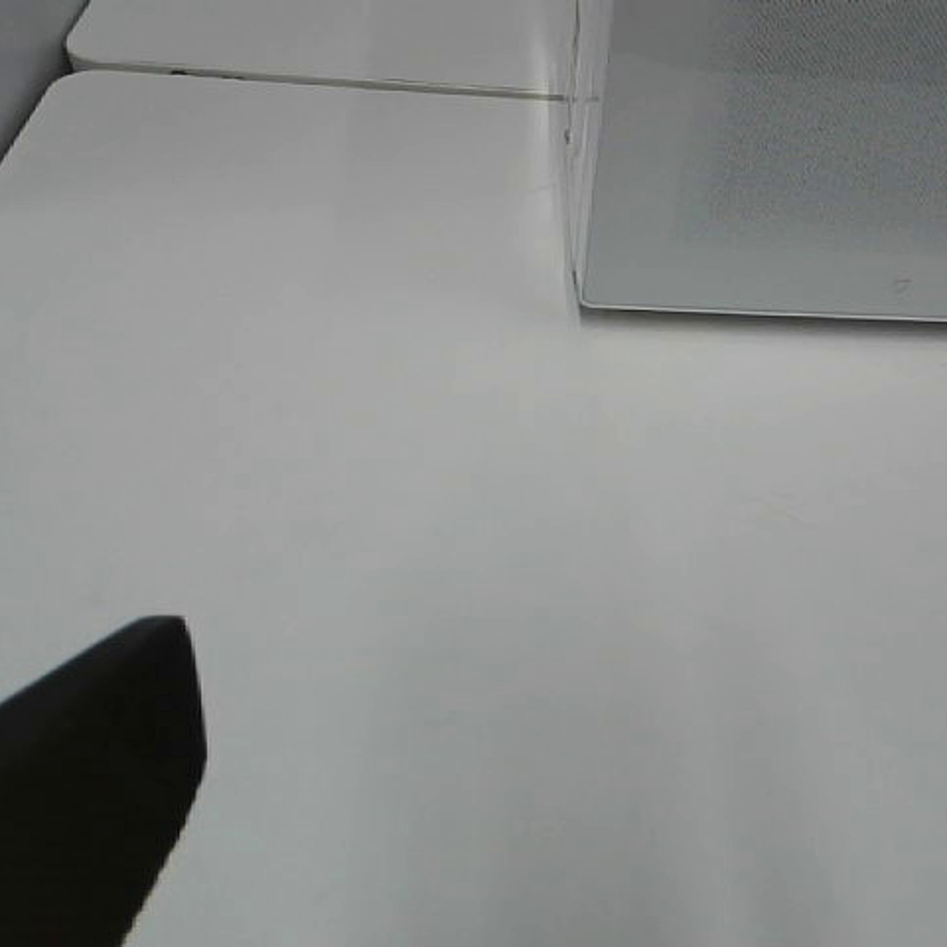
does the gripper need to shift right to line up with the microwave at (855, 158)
Yes.
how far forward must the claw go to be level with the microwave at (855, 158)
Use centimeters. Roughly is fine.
37 centimeters.
